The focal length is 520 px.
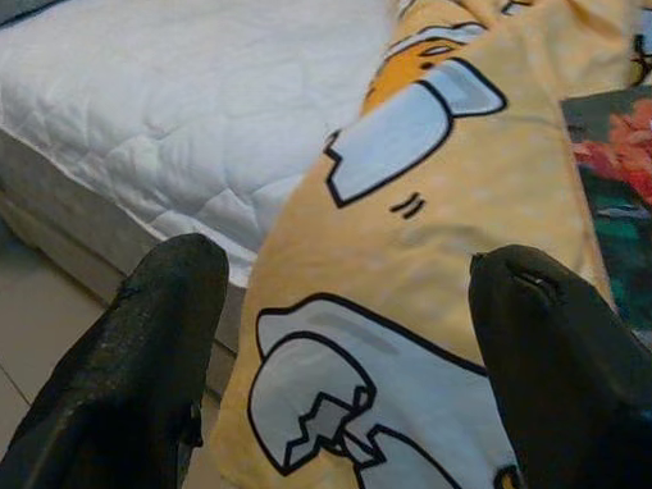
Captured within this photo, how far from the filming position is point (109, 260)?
868 mm

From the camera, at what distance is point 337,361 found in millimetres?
364

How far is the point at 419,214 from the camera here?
13.58 inches

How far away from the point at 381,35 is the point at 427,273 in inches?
15.96

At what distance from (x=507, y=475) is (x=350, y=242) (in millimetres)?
171

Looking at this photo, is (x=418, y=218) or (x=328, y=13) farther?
(x=328, y=13)

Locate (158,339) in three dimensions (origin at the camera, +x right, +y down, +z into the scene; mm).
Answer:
(-22, 12, 67)

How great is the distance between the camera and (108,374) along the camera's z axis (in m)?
0.06

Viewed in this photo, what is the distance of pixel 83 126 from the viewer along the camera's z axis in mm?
688

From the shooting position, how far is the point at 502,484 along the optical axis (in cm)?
31.6

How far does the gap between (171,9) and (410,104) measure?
70.2 cm

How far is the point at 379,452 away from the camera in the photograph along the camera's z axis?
361mm

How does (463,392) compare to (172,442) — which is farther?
(463,392)

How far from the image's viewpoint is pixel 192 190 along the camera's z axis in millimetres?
545

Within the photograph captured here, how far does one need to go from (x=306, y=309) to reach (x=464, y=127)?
17.4 centimetres

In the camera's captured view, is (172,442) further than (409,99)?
No

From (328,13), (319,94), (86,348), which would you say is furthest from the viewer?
(328,13)

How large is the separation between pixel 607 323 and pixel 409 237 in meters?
0.27

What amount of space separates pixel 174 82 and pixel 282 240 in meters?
0.37

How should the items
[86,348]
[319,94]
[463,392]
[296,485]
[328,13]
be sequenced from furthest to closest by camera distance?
[328,13] > [319,94] > [296,485] > [463,392] > [86,348]

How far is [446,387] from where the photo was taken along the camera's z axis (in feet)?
1.07

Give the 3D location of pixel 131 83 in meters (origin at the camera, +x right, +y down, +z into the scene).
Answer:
(-0.269, -0.221, 0.698)

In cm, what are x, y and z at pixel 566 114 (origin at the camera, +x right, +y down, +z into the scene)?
(17.6, -9.5, 38.2)
